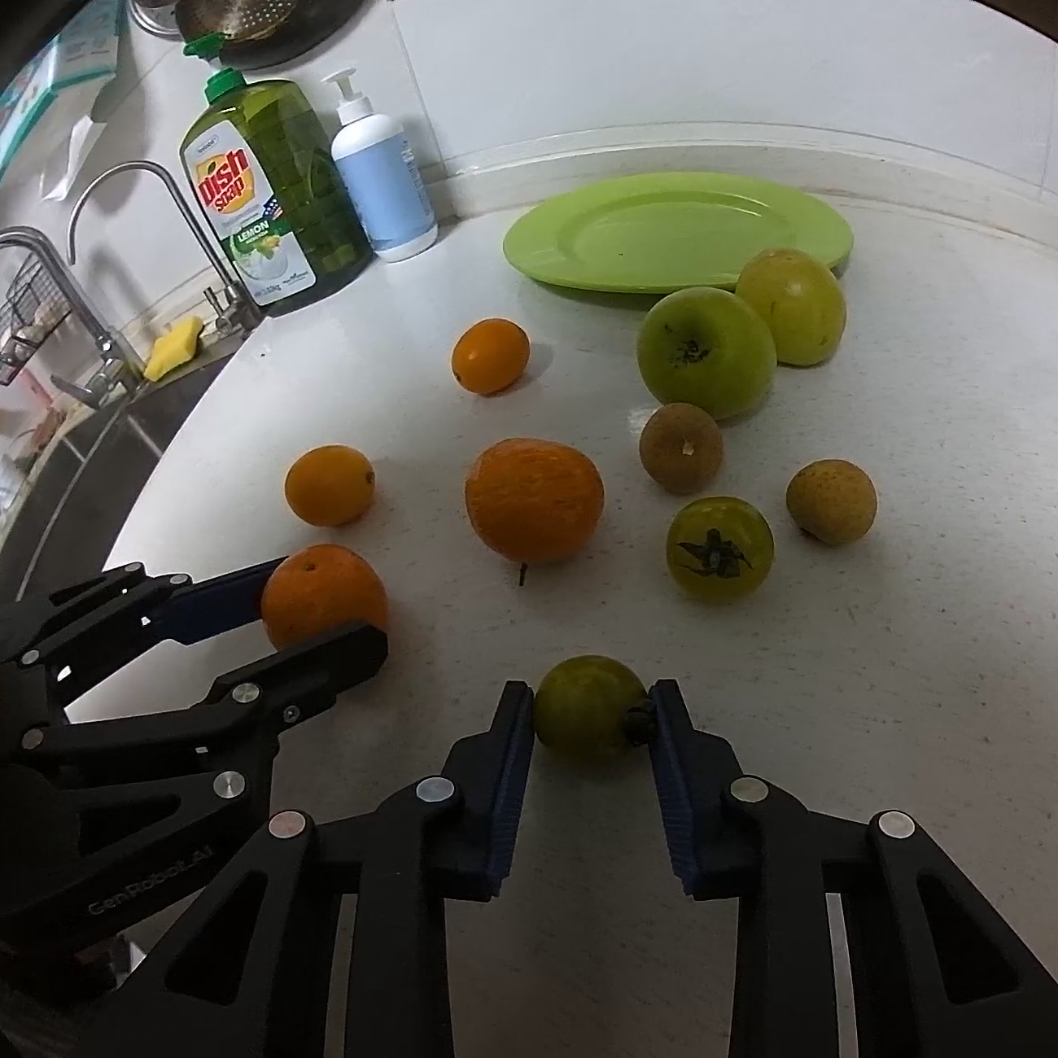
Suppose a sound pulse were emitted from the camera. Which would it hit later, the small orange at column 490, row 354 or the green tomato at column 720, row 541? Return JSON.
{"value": "the small orange"}

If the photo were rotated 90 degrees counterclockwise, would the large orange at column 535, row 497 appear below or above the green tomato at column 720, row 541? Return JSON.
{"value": "below"}

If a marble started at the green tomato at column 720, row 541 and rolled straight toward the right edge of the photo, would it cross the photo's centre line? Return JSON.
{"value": "no"}

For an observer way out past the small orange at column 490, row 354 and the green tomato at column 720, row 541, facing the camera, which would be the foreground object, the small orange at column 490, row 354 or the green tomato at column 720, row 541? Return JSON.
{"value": "the small orange"}

